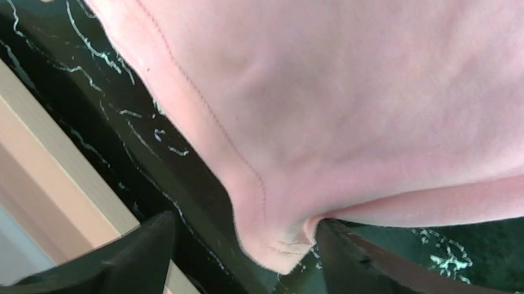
how far in front of the tool tip is the pink t-shirt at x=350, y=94, along the approach
Answer in metres.
Answer: approx. 0.010m
Is the gripper currently to the right of the pink t-shirt, so that it must move left? (Y/N)
Answer: N
